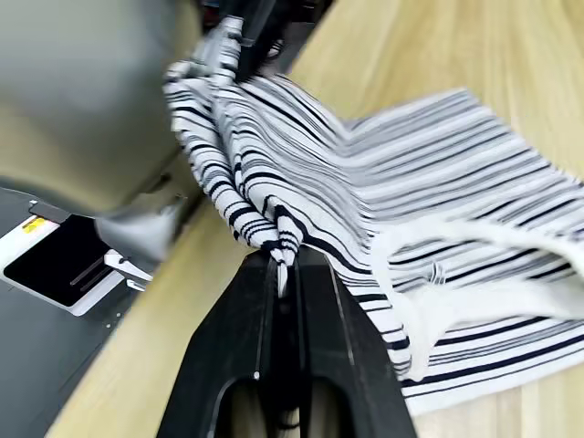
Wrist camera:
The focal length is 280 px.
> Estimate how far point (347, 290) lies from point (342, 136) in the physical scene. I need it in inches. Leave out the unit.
7.3
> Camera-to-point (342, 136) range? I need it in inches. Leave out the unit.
8.9
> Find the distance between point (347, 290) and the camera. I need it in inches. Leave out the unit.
2.7
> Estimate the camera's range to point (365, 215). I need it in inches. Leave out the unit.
7.6
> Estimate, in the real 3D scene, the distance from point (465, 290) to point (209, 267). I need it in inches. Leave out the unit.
6.5
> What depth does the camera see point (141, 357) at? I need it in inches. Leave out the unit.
6.6
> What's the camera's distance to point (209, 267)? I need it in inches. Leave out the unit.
7.8
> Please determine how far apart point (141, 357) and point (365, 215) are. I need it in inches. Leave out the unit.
6.6
